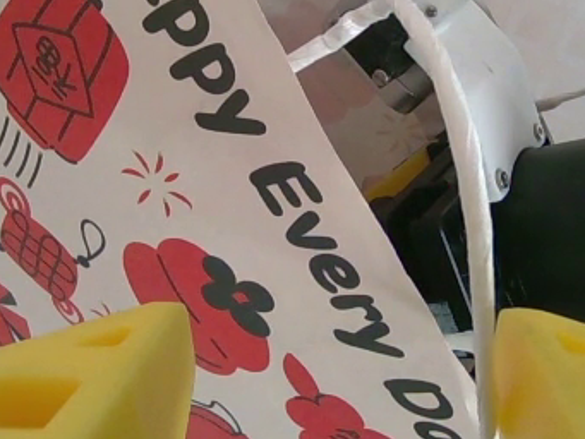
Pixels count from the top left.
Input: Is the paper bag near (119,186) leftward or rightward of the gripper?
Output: left
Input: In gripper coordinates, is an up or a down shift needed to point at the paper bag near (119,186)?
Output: Down
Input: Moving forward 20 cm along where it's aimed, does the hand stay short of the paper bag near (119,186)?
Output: Nope
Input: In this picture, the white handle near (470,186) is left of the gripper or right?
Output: right
